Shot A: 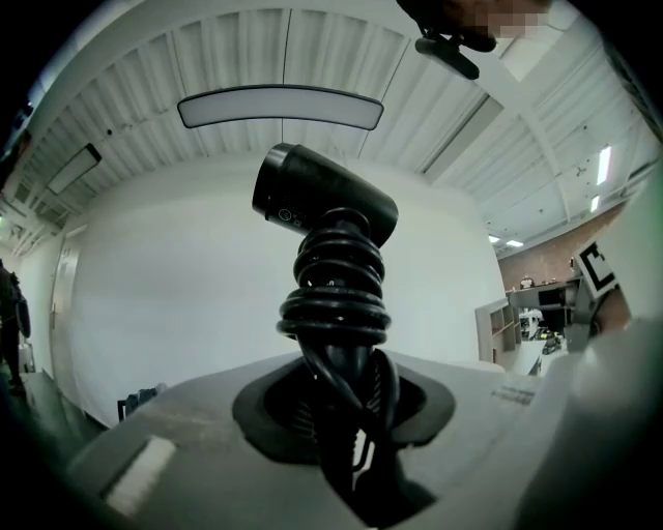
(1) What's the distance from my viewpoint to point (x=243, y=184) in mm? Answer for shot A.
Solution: 1008mm
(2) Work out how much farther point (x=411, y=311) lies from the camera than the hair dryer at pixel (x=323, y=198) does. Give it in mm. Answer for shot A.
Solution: 883mm
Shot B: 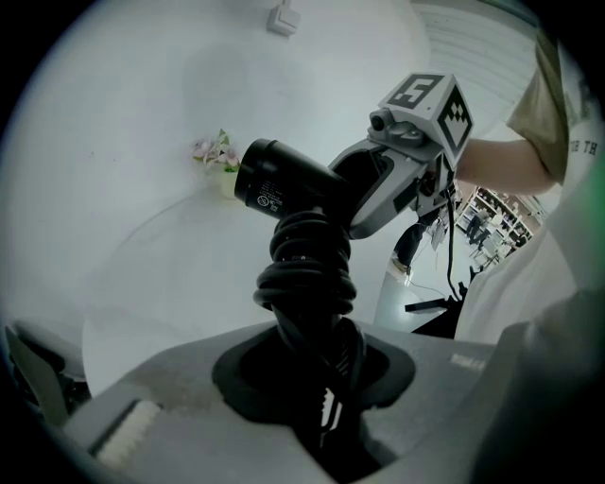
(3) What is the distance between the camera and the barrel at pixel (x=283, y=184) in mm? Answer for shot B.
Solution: 114mm
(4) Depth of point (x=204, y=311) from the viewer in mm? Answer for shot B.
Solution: 162mm
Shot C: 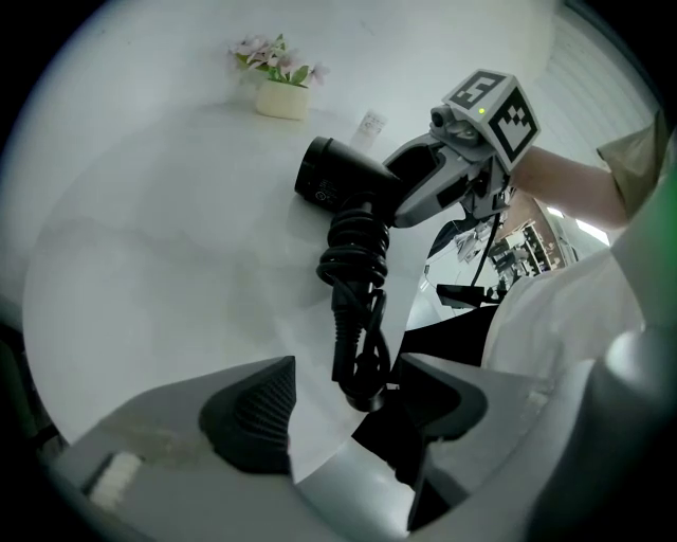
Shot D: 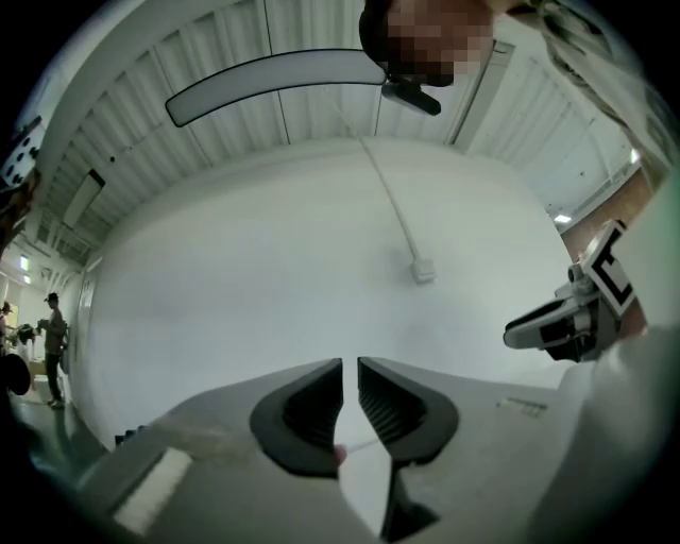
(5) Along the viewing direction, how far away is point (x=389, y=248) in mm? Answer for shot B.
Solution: 316mm
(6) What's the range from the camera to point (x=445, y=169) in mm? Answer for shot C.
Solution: 116mm
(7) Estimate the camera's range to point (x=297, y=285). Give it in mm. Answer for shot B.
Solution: 85mm
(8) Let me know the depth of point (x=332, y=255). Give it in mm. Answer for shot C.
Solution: 117mm
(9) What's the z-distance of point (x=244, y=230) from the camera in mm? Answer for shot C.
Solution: 133mm
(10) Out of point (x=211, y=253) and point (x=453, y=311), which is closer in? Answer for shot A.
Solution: point (x=211, y=253)
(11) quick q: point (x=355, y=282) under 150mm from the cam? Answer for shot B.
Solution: no
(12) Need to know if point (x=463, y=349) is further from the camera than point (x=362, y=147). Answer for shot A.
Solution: no
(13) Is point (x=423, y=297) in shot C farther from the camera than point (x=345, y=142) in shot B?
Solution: yes
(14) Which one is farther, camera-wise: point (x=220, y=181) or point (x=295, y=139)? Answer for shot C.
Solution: point (x=295, y=139)
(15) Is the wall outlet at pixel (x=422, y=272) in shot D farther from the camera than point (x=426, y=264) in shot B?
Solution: no
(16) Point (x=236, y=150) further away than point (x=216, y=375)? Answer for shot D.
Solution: yes
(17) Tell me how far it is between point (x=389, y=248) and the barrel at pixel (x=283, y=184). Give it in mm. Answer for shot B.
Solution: 308mm
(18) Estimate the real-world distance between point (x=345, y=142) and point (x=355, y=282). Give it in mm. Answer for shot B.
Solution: 843mm
